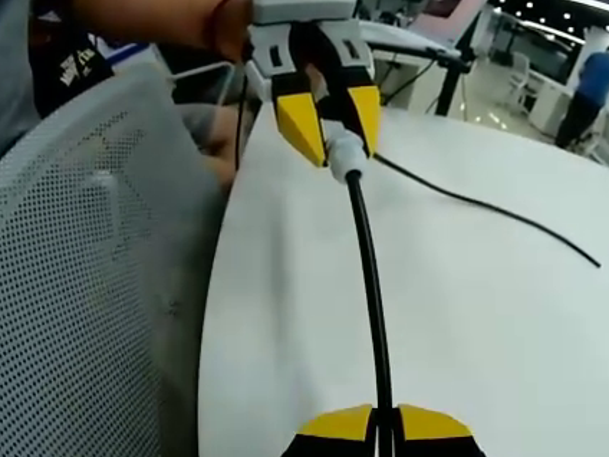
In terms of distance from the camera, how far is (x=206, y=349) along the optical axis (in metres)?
0.202

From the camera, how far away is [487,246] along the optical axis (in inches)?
11.51

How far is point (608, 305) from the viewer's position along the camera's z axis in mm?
226

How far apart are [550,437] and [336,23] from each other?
0.366m

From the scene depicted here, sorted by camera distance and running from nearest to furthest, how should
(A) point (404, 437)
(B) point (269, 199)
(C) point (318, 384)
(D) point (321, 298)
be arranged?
1. (A) point (404, 437)
2. (C) point (318, 384)
3. (D) point (321, 298)
4. (B) point (269, 199)

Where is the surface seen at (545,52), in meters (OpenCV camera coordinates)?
(4.061, -3.487, 3.589)

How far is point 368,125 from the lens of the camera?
0.563 ft

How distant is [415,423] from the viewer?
0.253 ft

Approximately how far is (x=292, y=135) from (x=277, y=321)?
0.438ft

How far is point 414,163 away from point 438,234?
152 mm

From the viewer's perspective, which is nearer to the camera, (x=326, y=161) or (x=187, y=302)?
(x=326, y=161)

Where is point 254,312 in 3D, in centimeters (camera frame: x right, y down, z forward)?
(-4.0, 6.3, 22.8)

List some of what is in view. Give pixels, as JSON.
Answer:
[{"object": "cable", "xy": [375, 335]}]

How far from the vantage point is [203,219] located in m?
0.305

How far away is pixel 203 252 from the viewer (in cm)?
28.9

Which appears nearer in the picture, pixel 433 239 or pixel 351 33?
pixel 351 33

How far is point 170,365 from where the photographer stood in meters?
0.194

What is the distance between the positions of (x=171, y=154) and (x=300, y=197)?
0.484ft
